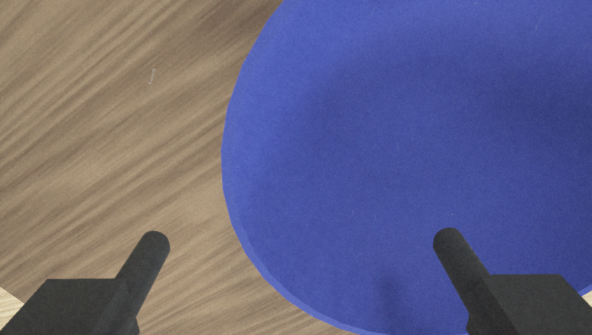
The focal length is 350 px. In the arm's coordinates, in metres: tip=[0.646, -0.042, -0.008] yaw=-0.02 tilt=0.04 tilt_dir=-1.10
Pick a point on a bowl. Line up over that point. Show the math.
Bowl: pixel (411, 153)
Going straight down, the gripper lands at: (298, 185)
Error right in the image ≈ 0.047 m
Error up in the image ≈ 0.008 m
Image right, in the arm's axes = (cos(yaw), sin(yaw)) = (cos(-0.02), sin(-0.02)) = (1.000, -0.020)
Image up, in the arm's axes = (-sin(yaw), cos(yaw)) = (0.020, 1.000)
Move = error right · image right + error up · image up = 0.047 · (1.000, -0.020) + 0.008 · (0.020, 1.000) = (0.047, 0.007) m
Goal = tip + move = (0.646, -0.042) + (0.047, 0.007) = (0.693, -0.035) m
Distance to move = √(0.047² + 0.007²) = 0.048 m
Already lined up (within 0.02 m)? 0.048 ≥ 0.02, so no
